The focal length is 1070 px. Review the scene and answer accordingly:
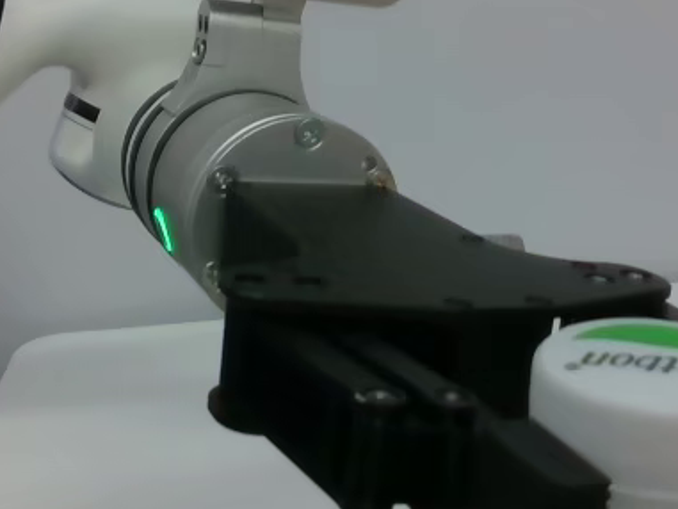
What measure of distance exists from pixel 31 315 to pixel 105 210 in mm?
93

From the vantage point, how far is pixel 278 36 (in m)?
0.300

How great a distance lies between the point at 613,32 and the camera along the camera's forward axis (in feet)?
2.348

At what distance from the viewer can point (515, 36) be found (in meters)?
0.711

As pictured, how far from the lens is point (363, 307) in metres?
0.187

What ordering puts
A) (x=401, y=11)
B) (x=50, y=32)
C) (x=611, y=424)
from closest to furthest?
(x=611, y=424)
(x=50, y=32)
(x=401, y=11)

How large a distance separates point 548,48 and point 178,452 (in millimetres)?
356

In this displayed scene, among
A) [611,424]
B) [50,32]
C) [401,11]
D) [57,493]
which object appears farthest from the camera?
[401,11]

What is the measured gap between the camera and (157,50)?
375mm

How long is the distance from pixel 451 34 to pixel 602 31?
10.1cm

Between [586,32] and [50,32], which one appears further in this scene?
[586,32]

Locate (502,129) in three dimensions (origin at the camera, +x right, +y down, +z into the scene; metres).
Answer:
(0.112, -0.086, 0.734)

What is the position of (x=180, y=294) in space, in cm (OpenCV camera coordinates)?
(-11.2, 2.8, 75.8)

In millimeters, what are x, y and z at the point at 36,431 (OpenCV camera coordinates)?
(-174, 102, 623)

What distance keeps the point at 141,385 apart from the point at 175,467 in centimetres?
10.5

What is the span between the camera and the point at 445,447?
0.549ft

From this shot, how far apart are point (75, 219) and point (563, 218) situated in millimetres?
338

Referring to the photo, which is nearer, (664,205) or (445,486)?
(445,486)

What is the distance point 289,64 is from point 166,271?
18.16 inches

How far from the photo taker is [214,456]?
1.926ft

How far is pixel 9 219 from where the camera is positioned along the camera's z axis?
28.41 inches

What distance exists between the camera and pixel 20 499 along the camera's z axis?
557 mm

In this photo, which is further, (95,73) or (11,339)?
(11,339)
